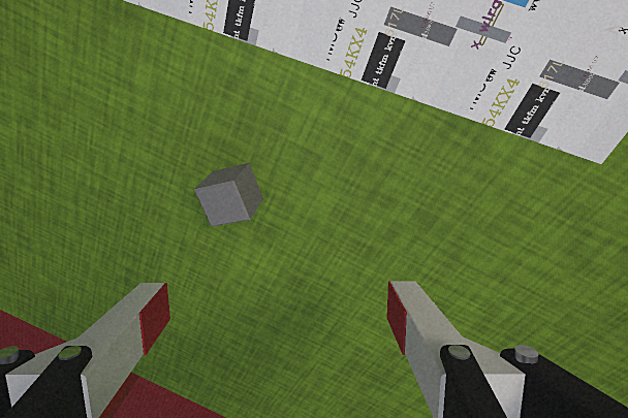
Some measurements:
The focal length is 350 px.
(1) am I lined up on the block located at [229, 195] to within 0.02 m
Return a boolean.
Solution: False
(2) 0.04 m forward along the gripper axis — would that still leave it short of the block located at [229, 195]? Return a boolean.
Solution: False
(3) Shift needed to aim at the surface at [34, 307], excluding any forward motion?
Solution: 0.182 m to the left, then 0.067 m down
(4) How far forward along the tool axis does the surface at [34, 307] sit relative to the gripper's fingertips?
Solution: 0.111 m
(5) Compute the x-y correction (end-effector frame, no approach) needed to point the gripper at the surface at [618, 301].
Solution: 0.149 m to the right, then 0.016 m down
